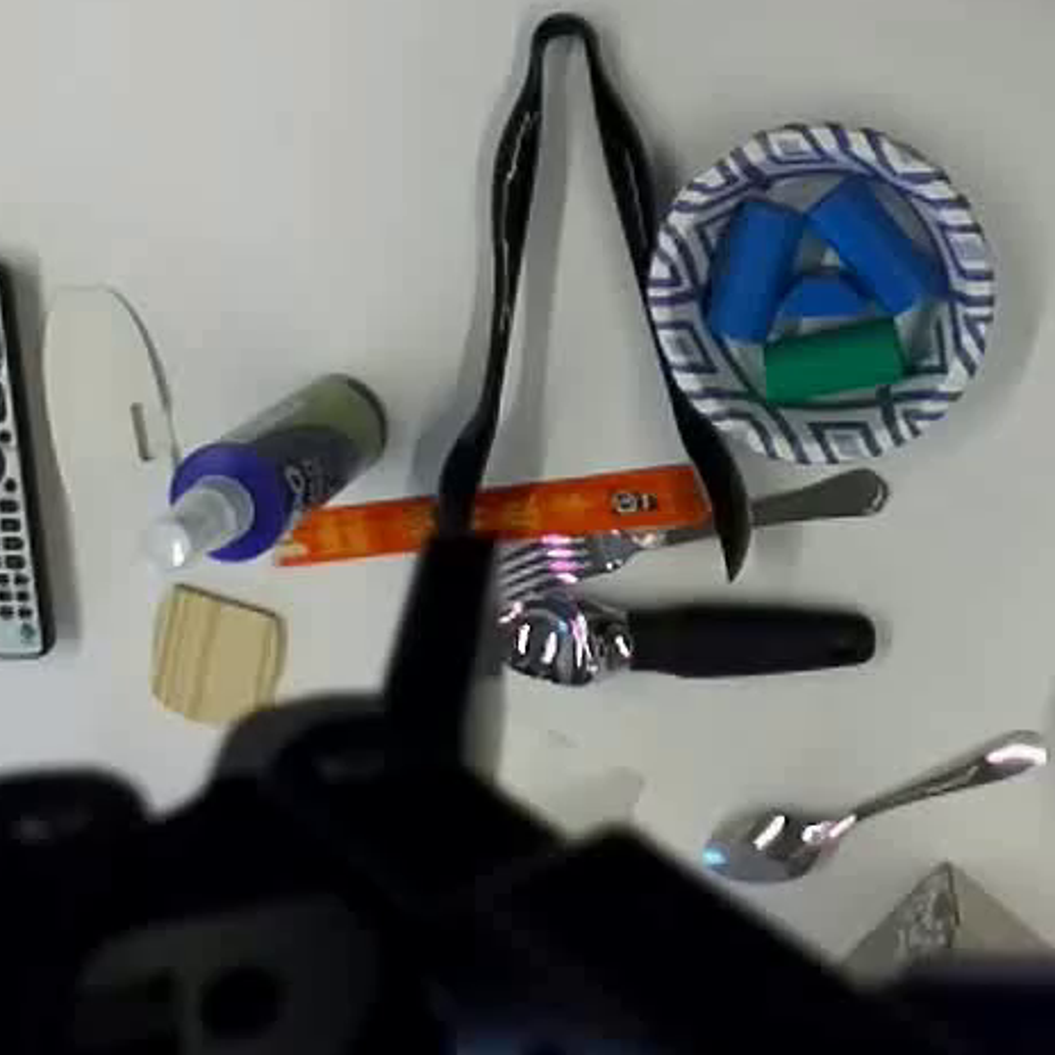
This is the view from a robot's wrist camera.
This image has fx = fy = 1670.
Which side of the frame, right or left, holds the patterned bowl located at (x=817, y=433)? right
In a selfie-style mirrored version of this photo, is the spoon located at (x=767, y=842) on the right side? no
